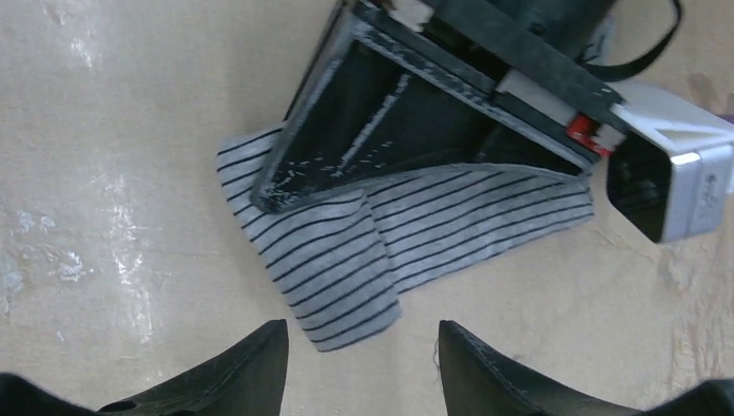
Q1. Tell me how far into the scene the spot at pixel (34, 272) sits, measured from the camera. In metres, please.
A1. ~0.192 metres.

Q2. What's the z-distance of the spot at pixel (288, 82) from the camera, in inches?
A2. ~7.9 inches.

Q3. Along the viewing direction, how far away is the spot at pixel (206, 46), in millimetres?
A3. ~193 millimetres.

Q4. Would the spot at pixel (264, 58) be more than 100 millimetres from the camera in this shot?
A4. Yes.

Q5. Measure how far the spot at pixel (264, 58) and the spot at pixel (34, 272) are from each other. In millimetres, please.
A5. ~133 millimetres.

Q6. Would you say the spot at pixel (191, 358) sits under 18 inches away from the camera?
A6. Yes.

